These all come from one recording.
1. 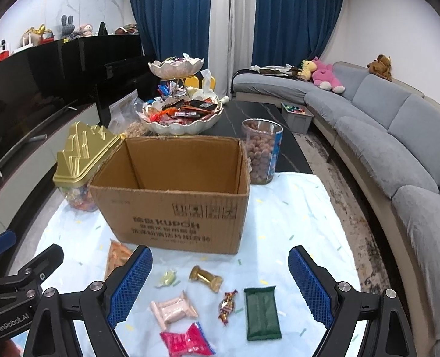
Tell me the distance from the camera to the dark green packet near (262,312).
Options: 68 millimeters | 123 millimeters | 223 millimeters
223 millimeters

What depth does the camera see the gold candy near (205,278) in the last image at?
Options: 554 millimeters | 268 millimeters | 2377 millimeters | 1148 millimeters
268 millimeters

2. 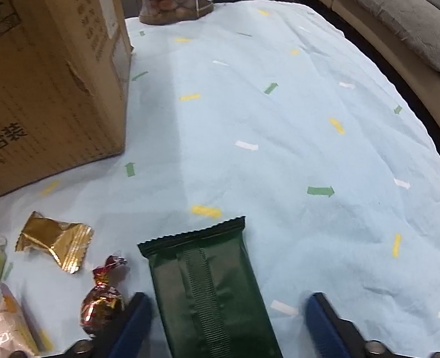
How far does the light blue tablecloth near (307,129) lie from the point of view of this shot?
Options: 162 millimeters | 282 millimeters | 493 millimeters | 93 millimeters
162 millimeters

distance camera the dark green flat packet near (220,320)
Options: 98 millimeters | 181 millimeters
98 millimeters

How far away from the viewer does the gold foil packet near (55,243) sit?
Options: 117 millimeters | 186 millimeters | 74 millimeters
117 millimeters

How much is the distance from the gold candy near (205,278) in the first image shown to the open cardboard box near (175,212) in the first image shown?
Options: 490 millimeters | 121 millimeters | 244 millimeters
121 millimeters

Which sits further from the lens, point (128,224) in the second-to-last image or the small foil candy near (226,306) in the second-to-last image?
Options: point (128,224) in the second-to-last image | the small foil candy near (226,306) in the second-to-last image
point (128,224) in the second-to-last image

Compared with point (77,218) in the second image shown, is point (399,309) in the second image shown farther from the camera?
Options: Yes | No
No

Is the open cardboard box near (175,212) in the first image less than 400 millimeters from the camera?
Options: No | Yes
Yes

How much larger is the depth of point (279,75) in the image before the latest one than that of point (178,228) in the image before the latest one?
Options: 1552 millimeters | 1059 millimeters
1552 millimeters

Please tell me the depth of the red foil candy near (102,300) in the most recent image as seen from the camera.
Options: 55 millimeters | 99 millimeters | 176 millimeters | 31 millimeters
99 millimeters

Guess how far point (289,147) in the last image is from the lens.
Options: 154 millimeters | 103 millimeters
154 millimeters

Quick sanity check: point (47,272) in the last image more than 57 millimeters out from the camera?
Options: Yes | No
Yes

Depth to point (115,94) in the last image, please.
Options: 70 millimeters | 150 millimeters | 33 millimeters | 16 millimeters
150 millimeters

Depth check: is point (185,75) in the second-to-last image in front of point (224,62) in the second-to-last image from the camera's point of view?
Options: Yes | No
Yes

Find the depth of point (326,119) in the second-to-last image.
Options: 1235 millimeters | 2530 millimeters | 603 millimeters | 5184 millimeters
1235 millimeters

